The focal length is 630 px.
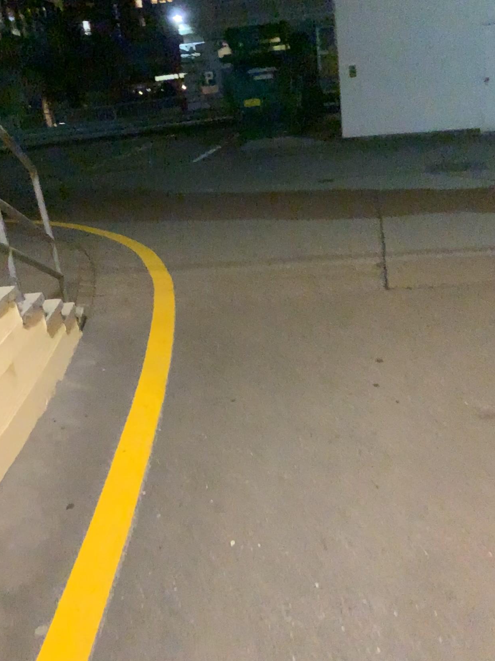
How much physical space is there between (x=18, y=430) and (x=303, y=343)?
1563 mm

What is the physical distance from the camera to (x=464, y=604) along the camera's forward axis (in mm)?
1771

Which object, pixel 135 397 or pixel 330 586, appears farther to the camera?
pixel 135 397

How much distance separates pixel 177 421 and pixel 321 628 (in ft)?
4.36

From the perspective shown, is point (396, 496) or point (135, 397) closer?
point (396, 496)

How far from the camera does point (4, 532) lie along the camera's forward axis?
228 cm

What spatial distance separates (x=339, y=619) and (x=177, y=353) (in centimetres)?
209

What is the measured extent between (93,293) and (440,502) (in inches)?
134

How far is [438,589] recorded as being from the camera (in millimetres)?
1829

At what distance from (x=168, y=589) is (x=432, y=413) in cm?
136

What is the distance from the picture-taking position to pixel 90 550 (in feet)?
7.06

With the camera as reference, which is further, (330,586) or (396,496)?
(396,496)

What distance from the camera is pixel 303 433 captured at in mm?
2688

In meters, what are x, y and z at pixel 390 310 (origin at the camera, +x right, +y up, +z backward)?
(0.87, 0.12, -3.87)

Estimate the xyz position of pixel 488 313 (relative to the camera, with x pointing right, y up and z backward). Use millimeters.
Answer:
(1387, 95, -3639)

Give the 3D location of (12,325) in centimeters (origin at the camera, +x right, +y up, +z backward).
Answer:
(-104, 2, -282)

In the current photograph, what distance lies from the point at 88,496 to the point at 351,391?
127 centimetres

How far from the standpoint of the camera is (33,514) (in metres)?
2.36

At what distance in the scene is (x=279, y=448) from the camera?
260 cm

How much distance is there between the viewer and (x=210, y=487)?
7.89ft

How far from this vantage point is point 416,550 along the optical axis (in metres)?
1.98

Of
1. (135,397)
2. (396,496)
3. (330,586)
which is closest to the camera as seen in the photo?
(330,586)

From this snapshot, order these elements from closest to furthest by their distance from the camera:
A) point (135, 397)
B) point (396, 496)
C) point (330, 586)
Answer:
point (330, 586)
point (396, 496)
point (135, 397)
